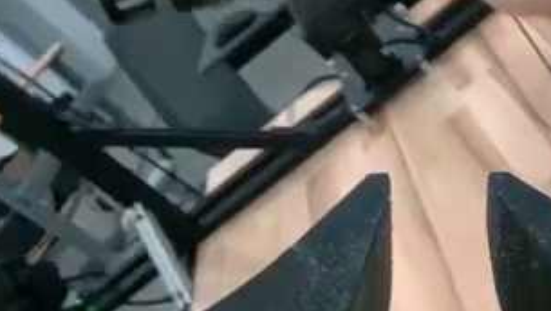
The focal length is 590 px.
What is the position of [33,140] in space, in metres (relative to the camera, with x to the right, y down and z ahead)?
(-0.296, -0.022, 0.799)

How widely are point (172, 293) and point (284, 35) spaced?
0.643 meters

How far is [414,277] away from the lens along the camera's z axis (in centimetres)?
53.3

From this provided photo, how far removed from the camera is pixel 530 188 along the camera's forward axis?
9.1 centimetres

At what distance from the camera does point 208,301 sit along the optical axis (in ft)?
2.544

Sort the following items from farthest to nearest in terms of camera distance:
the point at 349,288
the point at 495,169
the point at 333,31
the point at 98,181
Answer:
the point at 98,181 > the point at 333,31 > the point at 495,169 > the point at 349,288

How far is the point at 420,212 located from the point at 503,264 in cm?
50.9

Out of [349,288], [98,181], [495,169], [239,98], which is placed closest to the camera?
[349,288]

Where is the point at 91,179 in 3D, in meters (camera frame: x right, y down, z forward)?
(-0.236, 0.029, 0.835)

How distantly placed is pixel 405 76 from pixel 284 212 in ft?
0.784

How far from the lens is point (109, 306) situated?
94.3cm

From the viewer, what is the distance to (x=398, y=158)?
674 mm

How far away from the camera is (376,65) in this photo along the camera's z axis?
0.767m

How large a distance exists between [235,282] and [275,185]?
15.6cm

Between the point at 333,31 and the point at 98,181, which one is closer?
the point at 333,31

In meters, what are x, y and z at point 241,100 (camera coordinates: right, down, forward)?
(-0.073, -0.127, 1.365)

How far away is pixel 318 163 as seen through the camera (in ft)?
2.627

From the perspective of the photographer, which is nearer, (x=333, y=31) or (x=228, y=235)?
(x=333, y=31)

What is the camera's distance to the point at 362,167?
71.8 centimetres

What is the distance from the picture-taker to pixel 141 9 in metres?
0.446

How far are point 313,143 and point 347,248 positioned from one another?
29.59 inches

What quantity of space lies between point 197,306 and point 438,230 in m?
0.364

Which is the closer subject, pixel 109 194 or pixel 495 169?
pixel 495 169
